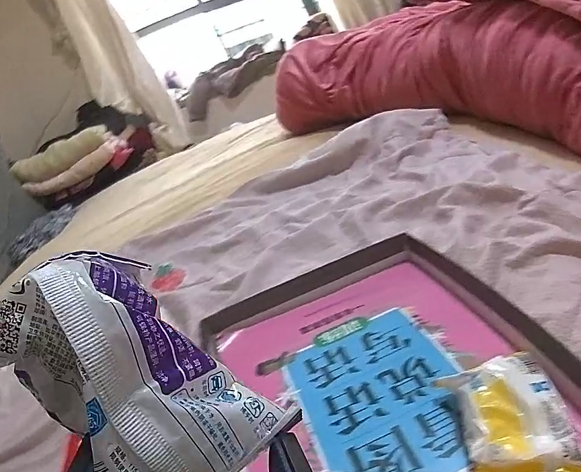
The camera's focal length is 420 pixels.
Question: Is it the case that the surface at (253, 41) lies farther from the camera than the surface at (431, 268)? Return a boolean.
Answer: True

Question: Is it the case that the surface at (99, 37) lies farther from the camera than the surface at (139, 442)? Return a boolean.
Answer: True

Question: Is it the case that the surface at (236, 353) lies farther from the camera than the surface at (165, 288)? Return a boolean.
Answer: False

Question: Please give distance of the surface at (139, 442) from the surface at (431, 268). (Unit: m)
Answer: Approximately 0.335 m

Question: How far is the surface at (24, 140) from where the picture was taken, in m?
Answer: Approximately 2.390 m

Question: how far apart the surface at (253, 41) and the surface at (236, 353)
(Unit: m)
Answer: Approximately 3.654 m

